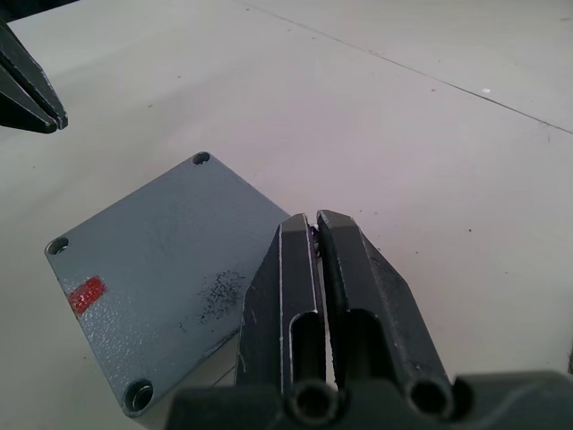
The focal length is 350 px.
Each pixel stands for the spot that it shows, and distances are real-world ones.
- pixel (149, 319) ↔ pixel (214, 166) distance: 6 cm
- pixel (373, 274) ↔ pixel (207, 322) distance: 5 cm
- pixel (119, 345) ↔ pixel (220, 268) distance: 3 cm
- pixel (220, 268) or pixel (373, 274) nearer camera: Pixel (373, 274)
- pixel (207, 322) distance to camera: 9 cm
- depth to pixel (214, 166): 14 cm
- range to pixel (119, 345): 9 cm
